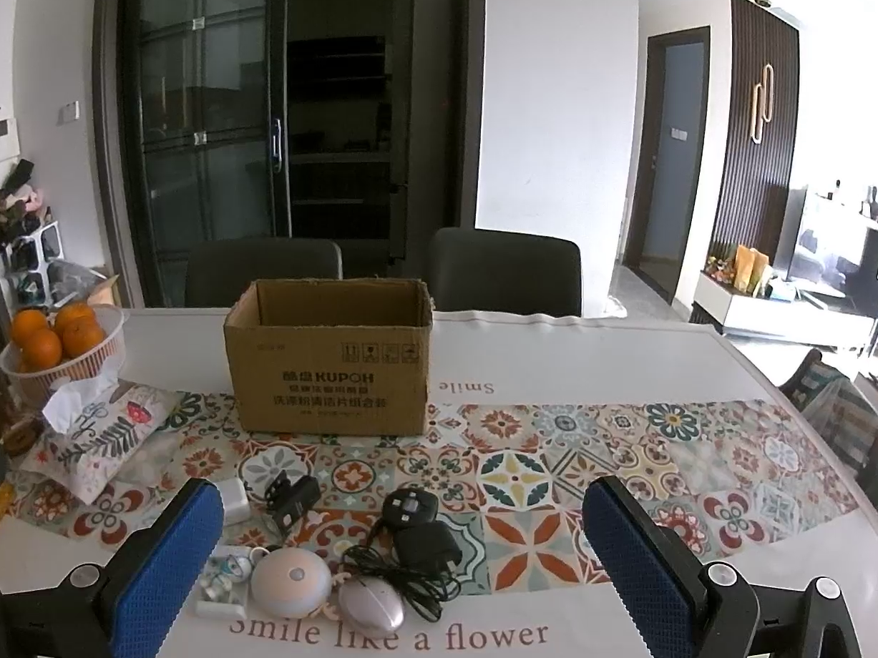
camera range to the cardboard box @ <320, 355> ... 19 inches.
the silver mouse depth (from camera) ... 13 inches.
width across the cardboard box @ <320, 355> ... 9 inches.
